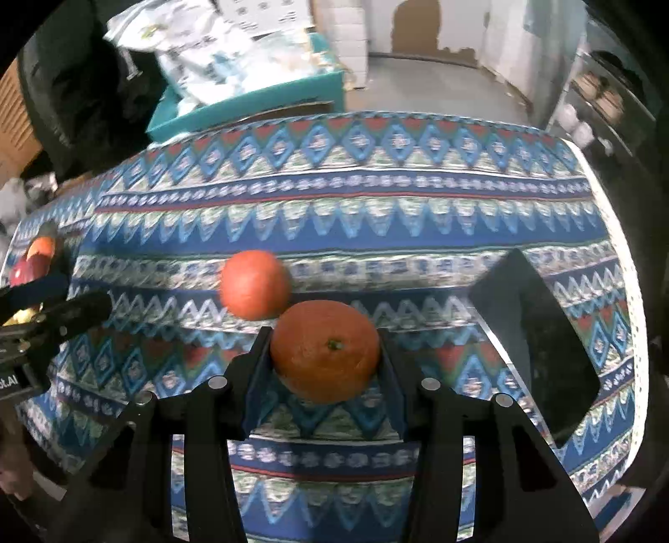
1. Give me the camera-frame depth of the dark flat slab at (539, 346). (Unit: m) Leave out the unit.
0.13
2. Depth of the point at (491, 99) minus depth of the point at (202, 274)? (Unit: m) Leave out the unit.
0.67
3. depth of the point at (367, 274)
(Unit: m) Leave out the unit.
0.18
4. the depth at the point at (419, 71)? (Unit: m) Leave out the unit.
0.98
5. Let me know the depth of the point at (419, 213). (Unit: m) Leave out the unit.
0.19
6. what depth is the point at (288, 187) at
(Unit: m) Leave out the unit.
0.21
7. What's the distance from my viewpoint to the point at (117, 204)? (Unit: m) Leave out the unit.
0.21
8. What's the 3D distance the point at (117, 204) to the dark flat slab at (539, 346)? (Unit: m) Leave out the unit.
0.41
